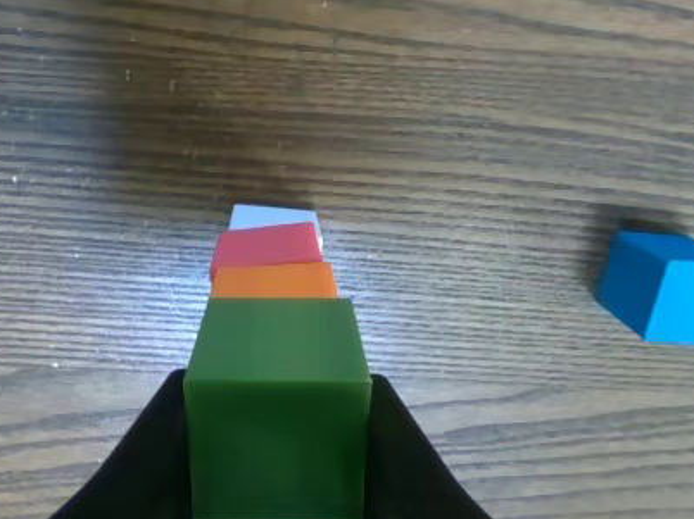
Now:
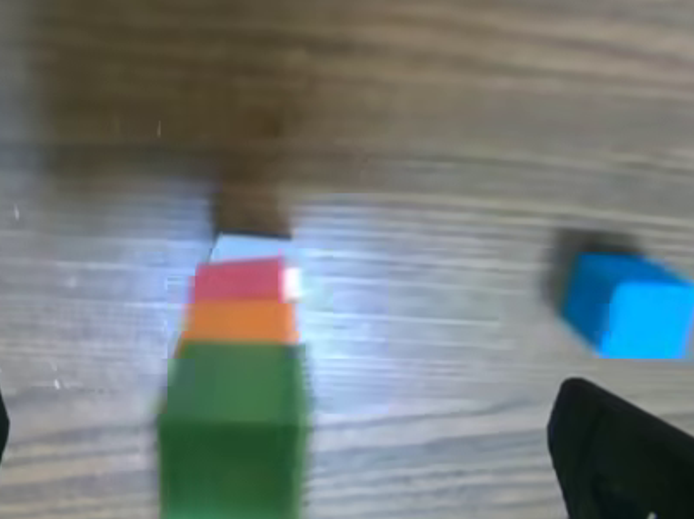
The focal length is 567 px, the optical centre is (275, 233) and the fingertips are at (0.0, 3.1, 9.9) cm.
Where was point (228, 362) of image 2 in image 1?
[266, 319]
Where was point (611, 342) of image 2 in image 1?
[651, 324]
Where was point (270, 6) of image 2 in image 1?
out of view
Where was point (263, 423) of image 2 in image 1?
[313, 382]
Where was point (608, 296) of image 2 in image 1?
[651, 275]
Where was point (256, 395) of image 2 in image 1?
[302, 352]
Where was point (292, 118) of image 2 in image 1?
[315, 77]
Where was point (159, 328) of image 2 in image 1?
[168, 304]
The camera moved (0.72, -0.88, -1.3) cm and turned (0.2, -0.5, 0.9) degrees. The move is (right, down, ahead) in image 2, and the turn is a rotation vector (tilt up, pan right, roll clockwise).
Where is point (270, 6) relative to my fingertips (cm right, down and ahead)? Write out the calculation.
In image 1: out of view, so can't triangulate
Estimated depth ≈ 17.0 cm
Right of the camera = (x − centre x) × depth / focal length = (270 − 275) × 17.0 / 567 = -0.1 cm
Down from the camera = (y − centre y) × depth / focal length = (6 − 233) × 17.0 / 567 = -6.8 cm
Offset = (right, down, depth) − fingertips = (-0.1, -6.8, 17.0) − (0.0, 3.1, 9.9) = (-0.1, -9.9, 7.1) cm
Would the fingertips close on that exact spot? no
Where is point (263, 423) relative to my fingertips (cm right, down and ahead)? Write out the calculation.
In image 1: (313, 382)
Lens distortion: small
With the camera's turn undone = (313, 382) rotated by (-0.2, 0.5, -0.9) degrees = (320, 384)
Shift in x = 320 − 263 = 57 px
Pixels from centre = 320 − 275 = 45 px
Depth = (focal length × move right − pixels from centre × move ahead) / shift = (567 × 0.72 − 45 × (-1.3)) / 57 = (408.24 − (-58.5)) / 57 = 466.74 / 57 = 8.2 cm
Right of the camera = (x − centre x) × depth / focal length = (263 − 275) × 8.2 / 567 = -0.2 cm
Down from the camera = (y − centre y) × depth / focal length = (423 − 233) × 8.2 / 567 = 2.7 cm
Offset = (right, down, depth) − fingertips = (-0.2, 2.7, 8.2) − (0.0, 3.1, 9.9) = (-0.2, -0.4, -1.7) cm
Would the fingertips close on that exact spot? maybe
